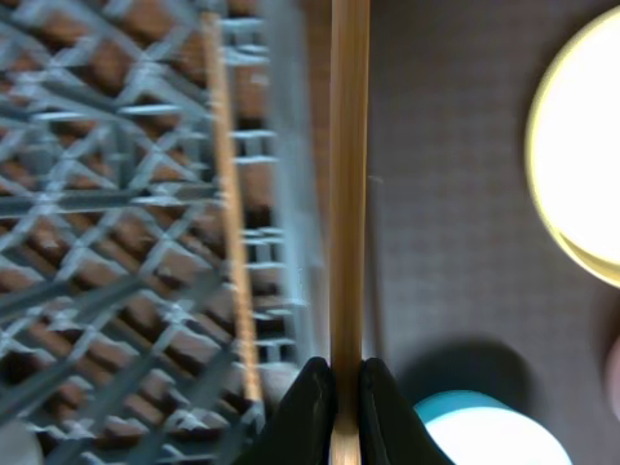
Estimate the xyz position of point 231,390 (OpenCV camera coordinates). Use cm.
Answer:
(-5.2, 10.6, 28.5)

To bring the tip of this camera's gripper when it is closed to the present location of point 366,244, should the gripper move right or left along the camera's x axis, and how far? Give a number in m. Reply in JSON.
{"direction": "right", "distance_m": 0.032}

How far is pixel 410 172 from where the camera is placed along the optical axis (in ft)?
0.900

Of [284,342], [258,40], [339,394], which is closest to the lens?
[339,394]

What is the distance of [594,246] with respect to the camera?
274mm

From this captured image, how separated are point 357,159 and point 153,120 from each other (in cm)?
21.1

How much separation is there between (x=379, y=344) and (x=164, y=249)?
0.510ft

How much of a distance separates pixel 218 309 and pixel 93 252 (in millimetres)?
87

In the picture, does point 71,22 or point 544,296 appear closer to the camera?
point 71,22

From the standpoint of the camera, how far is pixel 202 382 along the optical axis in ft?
0.929

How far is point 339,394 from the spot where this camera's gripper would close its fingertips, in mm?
4

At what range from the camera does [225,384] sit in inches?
11.19

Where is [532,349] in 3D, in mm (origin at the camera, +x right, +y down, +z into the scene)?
(158, 83, 285)

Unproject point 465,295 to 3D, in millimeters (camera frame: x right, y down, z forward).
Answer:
(107, 43, 282)

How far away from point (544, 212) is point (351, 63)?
23.3 centimetres

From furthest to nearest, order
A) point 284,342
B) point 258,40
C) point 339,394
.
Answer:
1. point 284,342
2. point 258,40
3. point 339,394

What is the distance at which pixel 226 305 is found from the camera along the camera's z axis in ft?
0.924

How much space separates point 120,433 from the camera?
0.295m

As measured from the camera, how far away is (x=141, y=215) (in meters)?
0.270

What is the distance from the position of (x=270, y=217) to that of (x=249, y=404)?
12.7cm

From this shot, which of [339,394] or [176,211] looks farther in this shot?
[176,211]

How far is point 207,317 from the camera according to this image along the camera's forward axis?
0.928 ft

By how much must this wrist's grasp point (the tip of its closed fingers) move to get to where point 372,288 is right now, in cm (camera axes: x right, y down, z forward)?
(3.7, 0.4, 18.8)

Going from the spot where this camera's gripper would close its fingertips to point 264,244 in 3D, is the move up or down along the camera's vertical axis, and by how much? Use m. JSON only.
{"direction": "up", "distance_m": 0.026}

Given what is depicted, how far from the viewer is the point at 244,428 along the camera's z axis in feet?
0.931

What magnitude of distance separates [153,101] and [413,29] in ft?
0.559

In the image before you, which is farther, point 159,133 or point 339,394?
point 159,133
